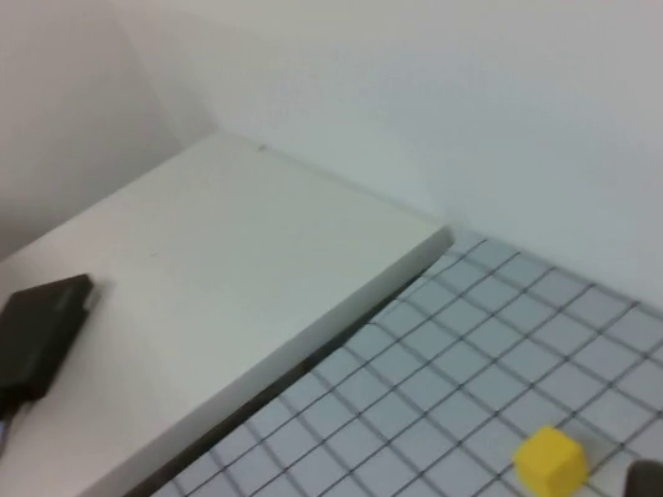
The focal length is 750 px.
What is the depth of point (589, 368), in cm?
60.8
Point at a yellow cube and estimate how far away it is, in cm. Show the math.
Position in the image: (550, 465)
Opposite edges: (528, 487), (575, 441)
Apparent size = sqrt((575 - 528)^2 + (487 - 441)^2) = 66 px
Physical size ≈ 4.7 cm
Distance = focal length * physical size / apparent size = 750 * 4.7 / 66 = 53.4 cm
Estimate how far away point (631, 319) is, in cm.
63.2
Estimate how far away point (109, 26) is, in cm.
122.8
